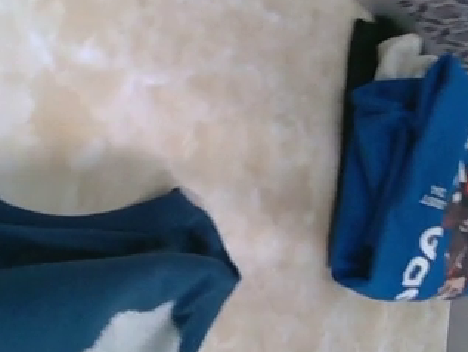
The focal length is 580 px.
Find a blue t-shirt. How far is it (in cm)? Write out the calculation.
Position in the image: (422, 184)
Edge pixels: (417, 299), (455, 58)
Size in the image = sqrt((455 - 417)^2 + (299 - 58)^2) = 244 px
Physical size: about 21.8 cm
Distance = focal length * physical size / size in the image = 580 * 21.8 / 244 = 51.8 cm
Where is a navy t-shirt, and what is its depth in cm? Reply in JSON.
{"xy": [9, 348], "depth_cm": 23.7}
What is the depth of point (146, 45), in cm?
36.2
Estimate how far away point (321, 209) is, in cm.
50.7
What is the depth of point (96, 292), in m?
0.259
